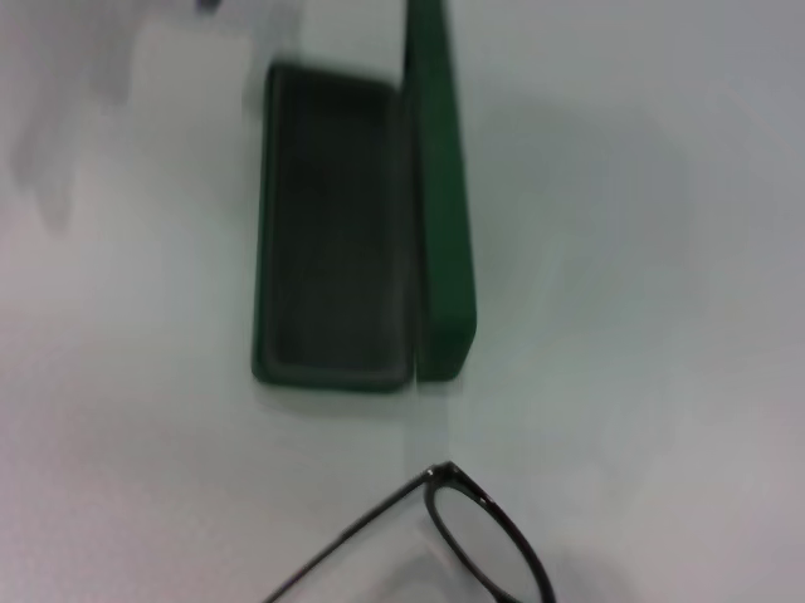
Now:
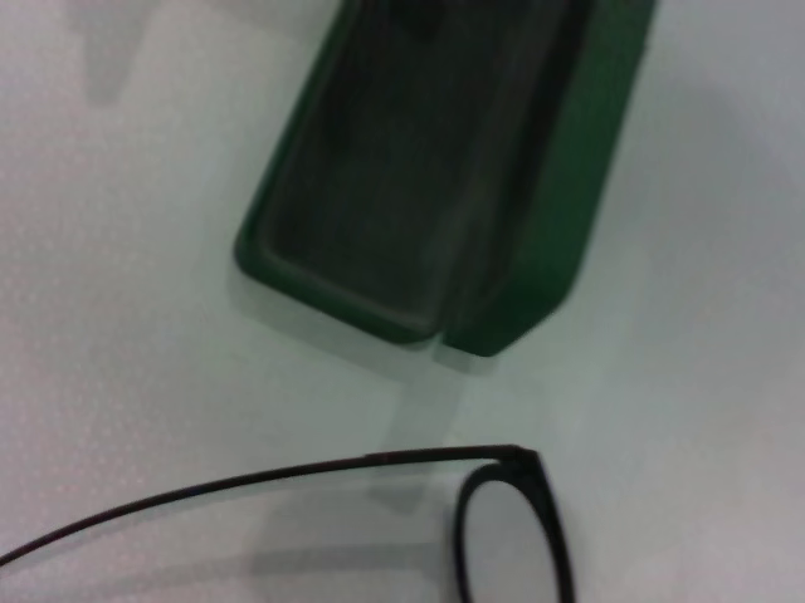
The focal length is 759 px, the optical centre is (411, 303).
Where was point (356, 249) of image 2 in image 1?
[335, 338]
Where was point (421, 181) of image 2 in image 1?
[363, 274]
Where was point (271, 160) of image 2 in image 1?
[255, 300]
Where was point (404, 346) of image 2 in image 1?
[393, 392]
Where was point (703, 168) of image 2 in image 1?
[568, 182]
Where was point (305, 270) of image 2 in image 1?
[305, 366]
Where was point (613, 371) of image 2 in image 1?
[552, 354]
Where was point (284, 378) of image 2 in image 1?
[318, 445]
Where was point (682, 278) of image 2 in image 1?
[581, 268]
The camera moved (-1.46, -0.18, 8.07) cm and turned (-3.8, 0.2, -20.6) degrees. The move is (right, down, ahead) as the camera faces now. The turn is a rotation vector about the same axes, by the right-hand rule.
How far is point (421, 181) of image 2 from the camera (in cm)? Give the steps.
In image 1: (363, 274)
Lens distortion: small
Corrected for the turn = (363, 274) rotated by (3.8, -0.2, 20.6) degrees = (382, 209)
Disparity in x = 382 - 421 = -39 px
Pixels from centre = 382 - 411 = -29 px
Depth = (focal length × move right - pixels from centre × move ahead) / disparity = (759 × (-1.46) - (-29) × 8.07) / (-39) = (-1108.14 - (-234.03)) / (-39) = -874.11 / (-39) = 22.4 cm
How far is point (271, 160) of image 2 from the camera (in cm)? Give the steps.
In image 1: (255, 300)
Lens distortion: small
Corrected for the turn = (255, 300) rotated by (3.8, -0.2, 20.6) degrees = (272, 195)
Disparity in y = 195 - 160 = 35 px
Pixels from centre = 195 - 303 = -108 px
Depth = (focal length × move down - pixels from centre × move ahead) / disparity = (759 × (-0.18) - (-108) × 8.07) / 35 = (-136.62 - (-871.56)) / 35 = 734.94 / 35 = 21.0 cm
